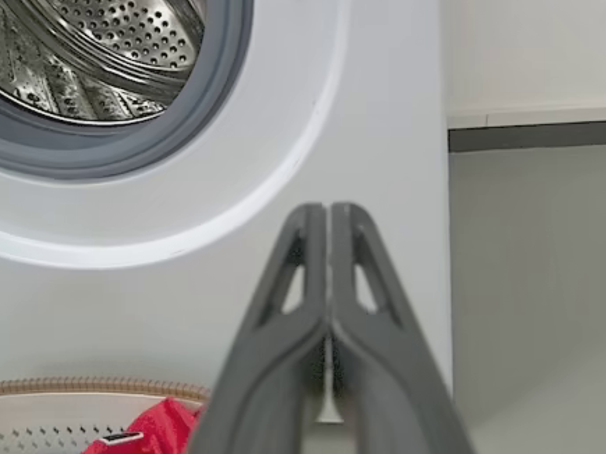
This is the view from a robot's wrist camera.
is the camera less than 40 inches away from the spot at (350, 27)
Reply YES or NO.
YES
Based on this photo, what's the distance between the spot at (151, 163) and the spot at (350, 27) in inches? No need to be exact.
8 inches
the depth at the spot at (134, 398) in inches? No need to be exact.
24 inches
Depth reading at the spot at (49, 302) in inches? No need to be exact.
26 inches
Can you tell me whether the spot at (514, 206) or the spot at (151, 163) is closer to the camera?
the spot at (151, 163)
Find the difference in distance from the camera, the spot at (587, 295) versus the spot at (41, 387). Report lengths in inches. No need to be exact.
8 inches
